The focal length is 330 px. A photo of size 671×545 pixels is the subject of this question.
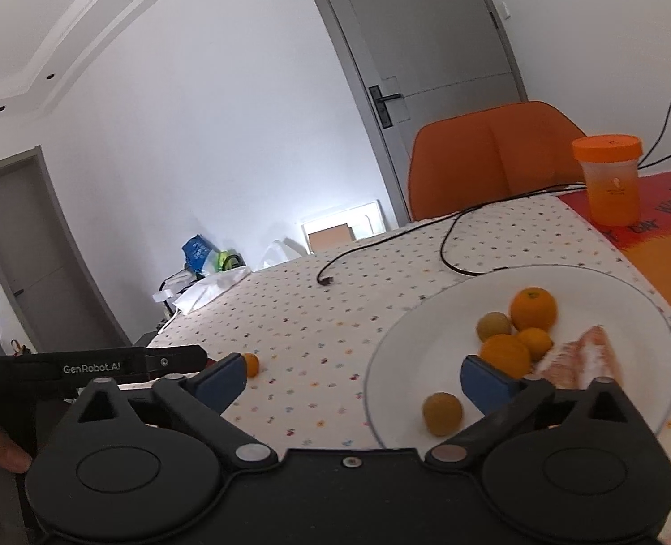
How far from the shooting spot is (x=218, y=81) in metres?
1.62

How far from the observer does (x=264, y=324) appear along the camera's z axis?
1.430ft

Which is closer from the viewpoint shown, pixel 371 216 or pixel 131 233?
pixel 371 216

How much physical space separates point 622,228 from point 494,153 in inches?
17.64

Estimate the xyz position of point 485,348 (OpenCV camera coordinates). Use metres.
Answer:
(0.092, 0.047, 0.189)

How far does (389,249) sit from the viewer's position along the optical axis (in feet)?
1.69

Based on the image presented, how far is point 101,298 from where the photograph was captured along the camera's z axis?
2365 mm

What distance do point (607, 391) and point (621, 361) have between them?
13.8 centimetres

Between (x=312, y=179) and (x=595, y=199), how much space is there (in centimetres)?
160.6

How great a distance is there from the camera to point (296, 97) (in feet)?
5.28

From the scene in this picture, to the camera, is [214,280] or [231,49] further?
[231,49]

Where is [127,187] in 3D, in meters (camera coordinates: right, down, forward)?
(-1.487, -0.603, 1.999)

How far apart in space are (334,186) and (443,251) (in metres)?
1.45

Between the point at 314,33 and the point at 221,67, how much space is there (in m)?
0.57

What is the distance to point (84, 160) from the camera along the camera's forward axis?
1.95m

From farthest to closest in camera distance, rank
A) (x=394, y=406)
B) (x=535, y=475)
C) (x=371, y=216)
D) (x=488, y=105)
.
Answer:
(x=371, y=216) > (x=488, y=105) > (x=394, y=406) > (x=535, y=475)

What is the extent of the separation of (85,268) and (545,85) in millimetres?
3362

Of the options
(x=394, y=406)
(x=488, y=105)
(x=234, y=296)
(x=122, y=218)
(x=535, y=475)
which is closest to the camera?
(x=535, y=475)

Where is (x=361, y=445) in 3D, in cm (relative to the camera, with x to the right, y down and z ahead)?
(1.7, 11.8, 20.6)

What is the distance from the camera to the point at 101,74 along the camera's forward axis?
164.4 centimetres

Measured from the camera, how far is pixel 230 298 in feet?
1.94

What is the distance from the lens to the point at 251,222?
77.95 inches
